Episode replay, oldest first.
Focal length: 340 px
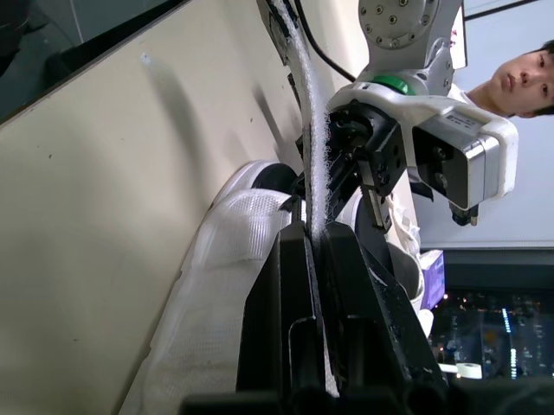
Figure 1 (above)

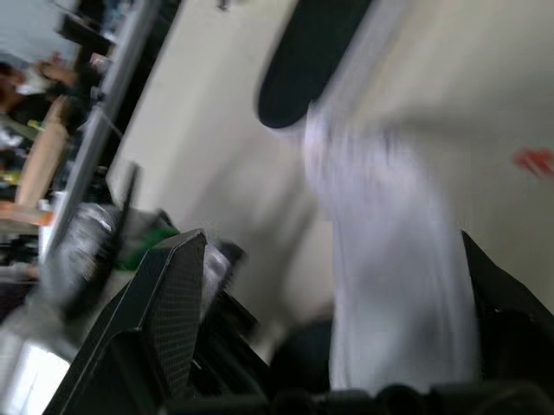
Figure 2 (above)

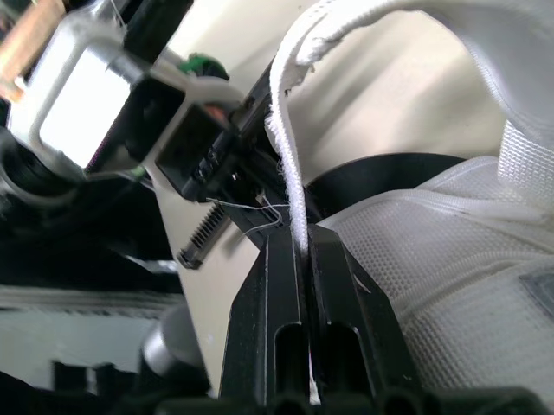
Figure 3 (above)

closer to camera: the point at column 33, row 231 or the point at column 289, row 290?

point at column 289, row 290

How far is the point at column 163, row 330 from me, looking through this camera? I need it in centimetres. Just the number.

35.4

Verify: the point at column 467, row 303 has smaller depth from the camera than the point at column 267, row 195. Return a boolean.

True

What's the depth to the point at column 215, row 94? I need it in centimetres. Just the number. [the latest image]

14.7

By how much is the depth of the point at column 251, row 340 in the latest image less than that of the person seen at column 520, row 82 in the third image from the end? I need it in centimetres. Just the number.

79.5

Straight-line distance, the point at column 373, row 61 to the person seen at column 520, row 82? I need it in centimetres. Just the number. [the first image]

86.7

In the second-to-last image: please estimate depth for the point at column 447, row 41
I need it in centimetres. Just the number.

14.7

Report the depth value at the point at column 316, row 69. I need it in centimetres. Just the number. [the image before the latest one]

18.4

